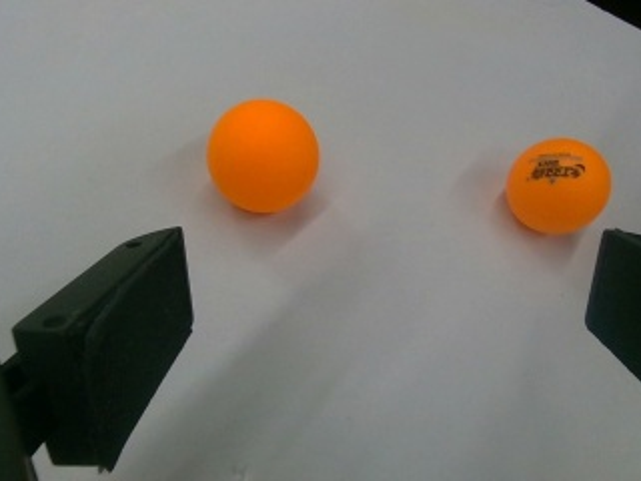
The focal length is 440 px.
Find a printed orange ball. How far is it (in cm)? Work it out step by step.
Location: (559, 185)
Edges: (558, 139), (558, 233)
Size in pixels = 233 - 139 = 94 px
Real size ~ 3.8 cm
Distance = focal length * real size / size in pixels = 440 * 3.8 / 94 = 17.8 cm
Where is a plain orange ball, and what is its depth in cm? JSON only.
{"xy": [263, 155], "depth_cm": 14.4}
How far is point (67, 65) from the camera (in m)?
0.19
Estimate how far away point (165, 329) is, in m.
0.08
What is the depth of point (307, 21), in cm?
24.4
